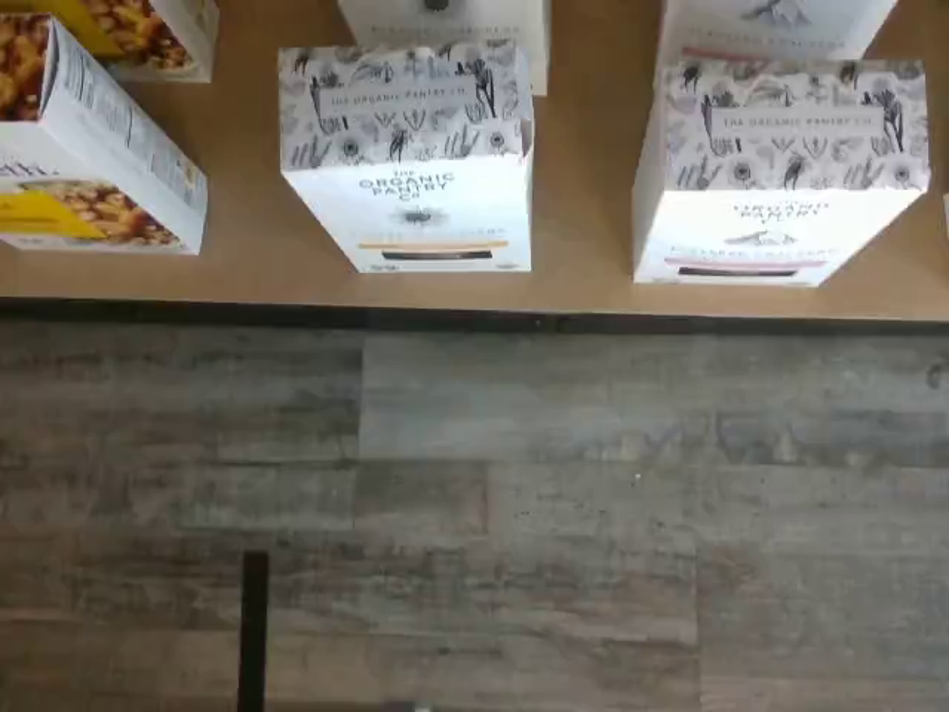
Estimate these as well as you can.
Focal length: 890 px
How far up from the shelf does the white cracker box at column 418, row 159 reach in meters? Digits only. 0.191
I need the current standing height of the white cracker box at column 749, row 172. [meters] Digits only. 0.187
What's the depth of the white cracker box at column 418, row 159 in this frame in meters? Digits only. 0.432
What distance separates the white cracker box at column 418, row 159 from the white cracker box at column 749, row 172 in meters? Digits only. 0.156
